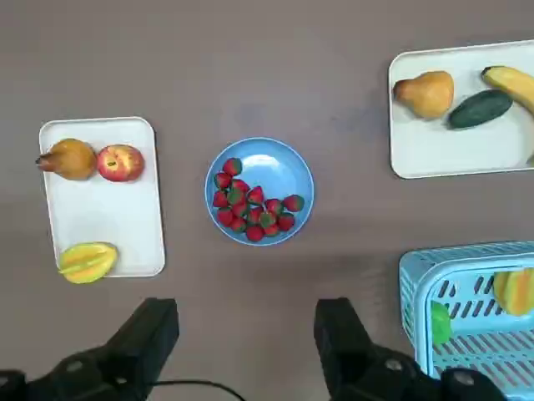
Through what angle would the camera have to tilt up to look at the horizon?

~82°

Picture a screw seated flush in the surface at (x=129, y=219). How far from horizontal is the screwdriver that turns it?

~90°

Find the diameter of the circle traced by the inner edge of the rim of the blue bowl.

~18.8 centimeters

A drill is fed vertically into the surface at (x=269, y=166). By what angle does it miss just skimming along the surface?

~90°

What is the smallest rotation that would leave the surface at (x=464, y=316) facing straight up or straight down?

~1°

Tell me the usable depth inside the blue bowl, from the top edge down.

~2.2 centimeters

